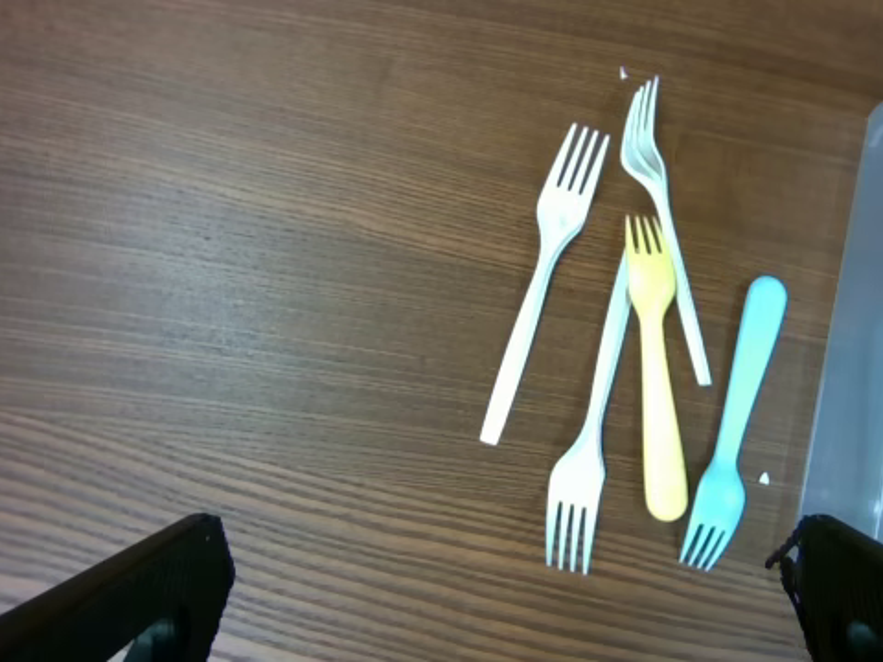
What depth does the camera see the white fork @ (565, 199) at?
A. 69.5 centimeters
B. 14.5 centimeters
C. 152.1 centimeters
D. 31.7 centimeters
D. 31.7 centimeters
Right or left: which way to slide the gripper toward the white fork @ (565, 199)?
A. left
B. right
B. right
